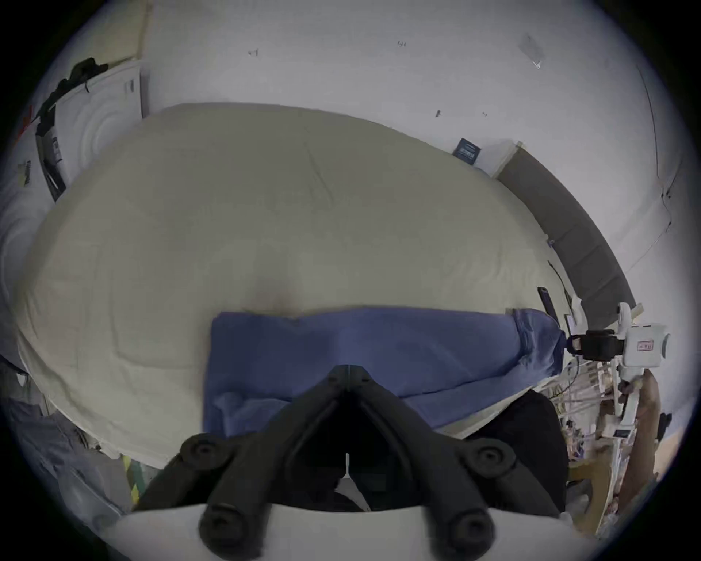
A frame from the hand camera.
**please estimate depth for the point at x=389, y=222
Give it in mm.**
Somewhere near 362 millimetres.

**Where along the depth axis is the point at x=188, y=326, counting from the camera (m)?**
0.174 metres or so.

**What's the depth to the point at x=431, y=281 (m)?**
Around 0.320 metres.

